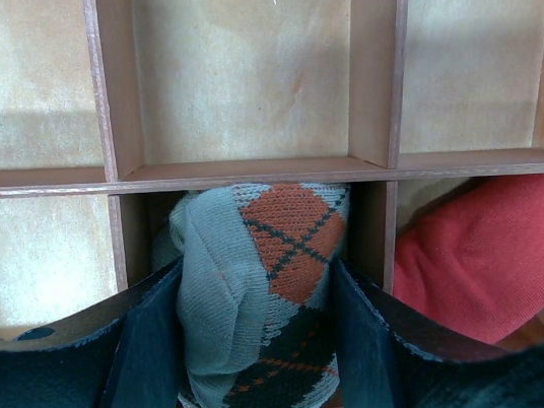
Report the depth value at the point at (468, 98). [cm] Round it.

17 cm

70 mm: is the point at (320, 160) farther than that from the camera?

yes

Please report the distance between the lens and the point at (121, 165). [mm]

119 mm

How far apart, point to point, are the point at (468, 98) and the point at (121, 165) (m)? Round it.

0.14 m

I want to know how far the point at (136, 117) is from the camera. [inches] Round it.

6 in

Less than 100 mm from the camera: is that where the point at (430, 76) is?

no

